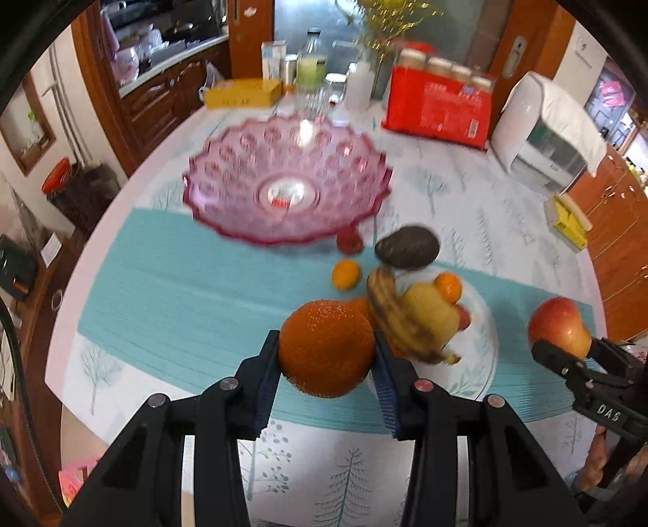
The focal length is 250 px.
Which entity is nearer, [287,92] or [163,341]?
[163,341]

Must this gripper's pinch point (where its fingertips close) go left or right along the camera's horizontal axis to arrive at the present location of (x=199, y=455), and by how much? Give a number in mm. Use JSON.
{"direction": "left", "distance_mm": 31}

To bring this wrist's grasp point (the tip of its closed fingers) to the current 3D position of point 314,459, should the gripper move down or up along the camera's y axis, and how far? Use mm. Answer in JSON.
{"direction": "down", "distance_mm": 154}

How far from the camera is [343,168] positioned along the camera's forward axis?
0.36 meters

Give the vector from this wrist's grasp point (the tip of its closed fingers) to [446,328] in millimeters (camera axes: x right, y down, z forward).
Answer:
(124, 19, 92)

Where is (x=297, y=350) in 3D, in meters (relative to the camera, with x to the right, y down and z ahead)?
(-0.010, 0.030, 0.097)

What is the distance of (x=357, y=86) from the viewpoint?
461 millimetres

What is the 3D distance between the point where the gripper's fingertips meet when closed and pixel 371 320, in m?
0.13

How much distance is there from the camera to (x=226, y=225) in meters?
0.25

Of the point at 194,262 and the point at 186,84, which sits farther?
the point at 186,84

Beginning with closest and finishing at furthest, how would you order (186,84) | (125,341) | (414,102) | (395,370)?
(395,370)
(125,341)
(414,102)
(186,84)

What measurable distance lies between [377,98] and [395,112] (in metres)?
0.21

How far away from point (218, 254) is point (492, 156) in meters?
0.70

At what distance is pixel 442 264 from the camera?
326mm

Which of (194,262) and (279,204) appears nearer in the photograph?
(194,262)

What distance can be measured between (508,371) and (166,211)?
564mm

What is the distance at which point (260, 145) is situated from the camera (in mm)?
364

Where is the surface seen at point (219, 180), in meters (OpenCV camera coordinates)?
(-0.149, -0.137, 0.321)

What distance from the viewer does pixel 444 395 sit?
7.0cm

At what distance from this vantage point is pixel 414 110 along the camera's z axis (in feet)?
1.37

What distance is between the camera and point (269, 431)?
21.6cm

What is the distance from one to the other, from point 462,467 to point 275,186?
1.545ft

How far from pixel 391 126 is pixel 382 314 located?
0.44 metres

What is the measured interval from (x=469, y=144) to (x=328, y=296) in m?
0.53

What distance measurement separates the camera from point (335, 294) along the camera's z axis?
292mm

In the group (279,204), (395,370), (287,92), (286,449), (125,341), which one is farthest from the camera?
(287,92)

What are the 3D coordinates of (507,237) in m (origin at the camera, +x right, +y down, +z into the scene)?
(0.347, -0.070, 0.370)
